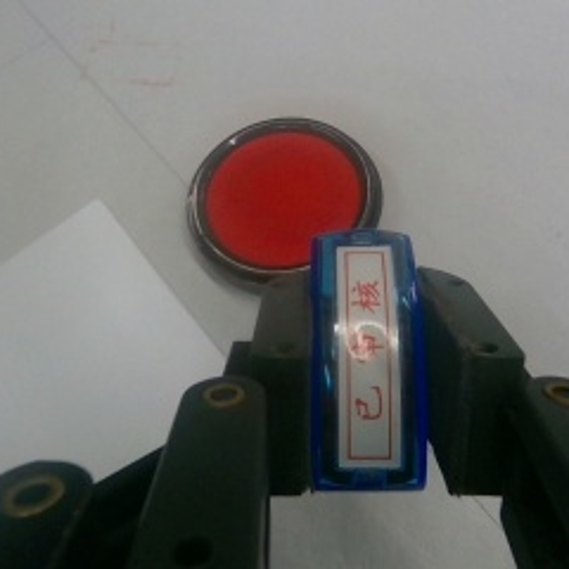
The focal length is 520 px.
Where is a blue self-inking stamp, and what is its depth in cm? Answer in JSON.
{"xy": [368, 373], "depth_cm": 8.4}
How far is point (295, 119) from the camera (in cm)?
19.3
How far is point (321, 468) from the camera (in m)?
0.082
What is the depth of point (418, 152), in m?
0.200
